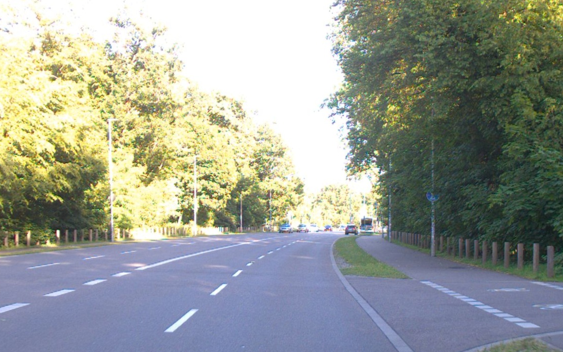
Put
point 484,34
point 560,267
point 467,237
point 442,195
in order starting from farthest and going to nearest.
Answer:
point 442,195 > point 467,237 > point 484,34 > point 560,267

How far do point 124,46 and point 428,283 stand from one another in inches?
2356

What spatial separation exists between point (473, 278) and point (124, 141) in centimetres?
5746

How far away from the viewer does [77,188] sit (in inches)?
1824

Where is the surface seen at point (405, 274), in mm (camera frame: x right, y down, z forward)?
(3585, 2724, 23413)

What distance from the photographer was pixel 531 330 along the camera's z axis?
1145cm

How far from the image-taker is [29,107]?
134 feet

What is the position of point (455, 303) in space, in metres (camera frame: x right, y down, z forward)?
(3.31, 2.30, 15.44)

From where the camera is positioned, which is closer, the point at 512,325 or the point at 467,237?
the point at 512,325

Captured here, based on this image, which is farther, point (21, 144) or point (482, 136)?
point (21, 144)

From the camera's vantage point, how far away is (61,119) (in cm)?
4193

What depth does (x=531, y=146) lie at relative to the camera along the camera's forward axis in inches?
981

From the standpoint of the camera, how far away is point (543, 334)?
1087cm

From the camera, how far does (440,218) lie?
40.8 m

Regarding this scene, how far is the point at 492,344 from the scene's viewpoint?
401 inches

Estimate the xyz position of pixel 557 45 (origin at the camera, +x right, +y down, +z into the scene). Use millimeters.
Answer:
(9200, -4130, 27475)

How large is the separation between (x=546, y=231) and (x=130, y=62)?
55.9 m

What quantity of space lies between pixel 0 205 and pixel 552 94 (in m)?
25.8

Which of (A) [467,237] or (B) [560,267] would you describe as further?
(A) [467,237]

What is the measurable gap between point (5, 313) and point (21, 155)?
29.1 metres

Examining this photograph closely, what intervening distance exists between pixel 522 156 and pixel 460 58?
12.6 feet

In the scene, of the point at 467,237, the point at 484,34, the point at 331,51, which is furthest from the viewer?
the point at 331,51

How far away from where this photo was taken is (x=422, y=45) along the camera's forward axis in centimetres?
2751
